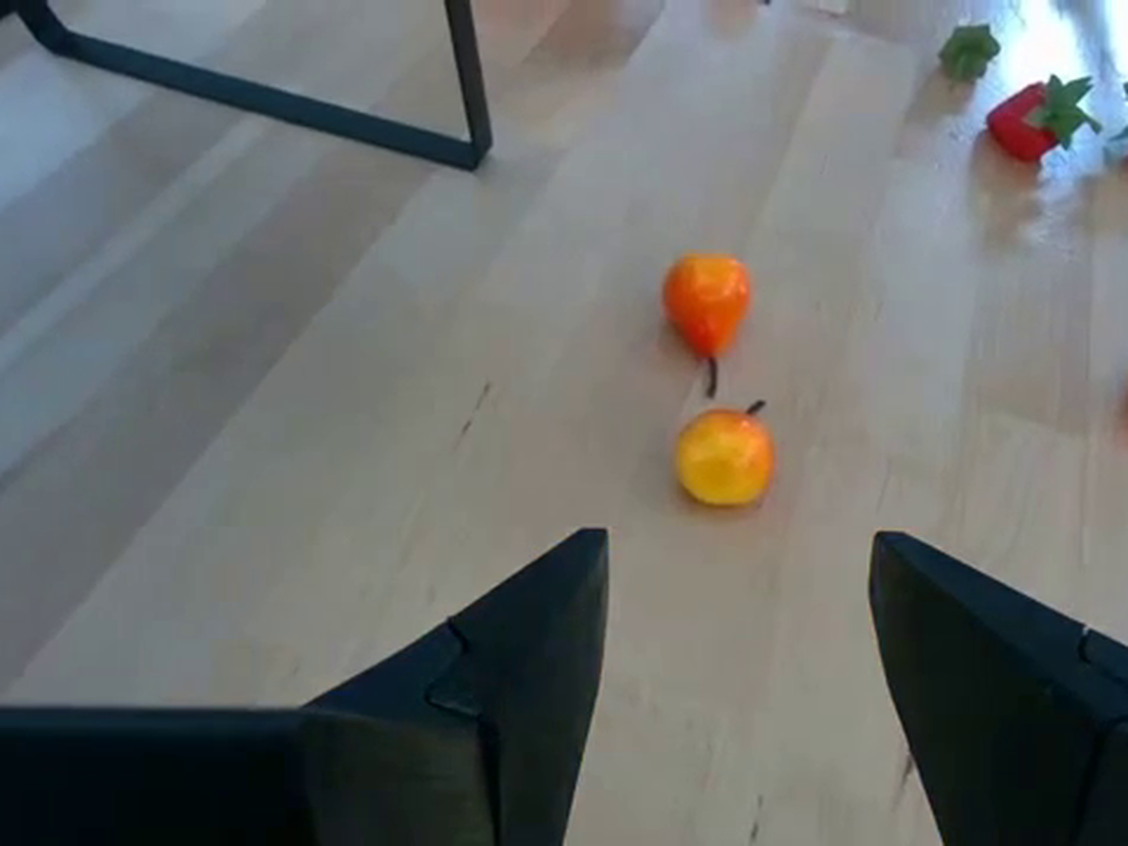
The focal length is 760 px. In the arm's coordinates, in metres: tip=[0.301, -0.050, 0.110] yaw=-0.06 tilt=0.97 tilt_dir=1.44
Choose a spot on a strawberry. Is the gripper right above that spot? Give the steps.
Strawberry: pixel (1032, 121)
Spot straight below the gripper: (658, 755)
Error right in the image ≈ 0.164 m
Error up in the image ≈ 0.264 m
Image right, in the arm's axes = (cos(yaw), sin(yaw)) = (cos(-0.06), sin(-0.06)) = (0.998, -0.060)
Image up, in the arm's axes = (-sin(yaw), cos(yaw)) = (0.060, 0.998)
Move = error right * image right + error up * image up = 0.164 * (0.998, -0.060) + 0.264 * (0.060, 0.998) = (0.180, 0.254) m
Goal = tip + move = (0.301, -0.050) + (0.180, 0.254) = (0.481, 0.204) m
Length of the move = sqrt(0.180^2 + 0.254^2) = 0.311 m
Lined up (within 0.02 m)? 0.311 >= 0.02, so no
